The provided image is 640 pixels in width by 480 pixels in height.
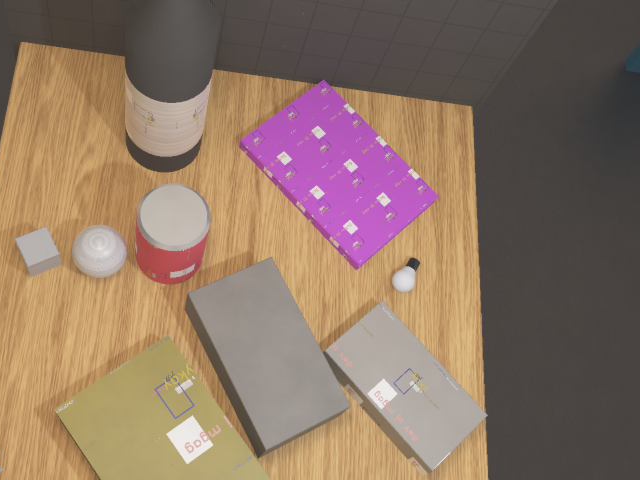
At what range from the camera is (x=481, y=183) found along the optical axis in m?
2.03

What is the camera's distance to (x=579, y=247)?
6.620 feet

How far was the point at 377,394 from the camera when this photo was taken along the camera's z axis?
0.90 meters

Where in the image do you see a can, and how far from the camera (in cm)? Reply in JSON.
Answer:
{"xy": [171, 233], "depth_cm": 84.5}

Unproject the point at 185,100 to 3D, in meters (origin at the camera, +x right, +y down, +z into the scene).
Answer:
(-0.134, -0.139, 0.852)

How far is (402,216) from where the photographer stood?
101.3 cm

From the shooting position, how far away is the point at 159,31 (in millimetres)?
762

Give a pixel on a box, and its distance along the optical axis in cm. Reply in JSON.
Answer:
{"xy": [403, 388], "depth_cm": 91.2}

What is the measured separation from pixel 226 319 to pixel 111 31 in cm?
37.3

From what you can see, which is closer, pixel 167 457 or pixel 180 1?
pixel 180 1

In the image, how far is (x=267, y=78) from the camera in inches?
41.99

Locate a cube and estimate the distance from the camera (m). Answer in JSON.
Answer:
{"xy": [38, 251], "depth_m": 0.889}

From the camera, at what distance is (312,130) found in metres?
1.03

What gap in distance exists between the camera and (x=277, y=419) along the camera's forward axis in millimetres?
850

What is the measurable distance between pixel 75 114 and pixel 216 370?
1.136 ft

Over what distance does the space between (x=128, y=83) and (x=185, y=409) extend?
1.093 feet

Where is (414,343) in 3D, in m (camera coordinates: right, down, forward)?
(0.103, 0.113, 0.934)

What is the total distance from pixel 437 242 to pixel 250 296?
0.851ft

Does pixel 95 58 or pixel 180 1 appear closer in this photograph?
pixel 180 1
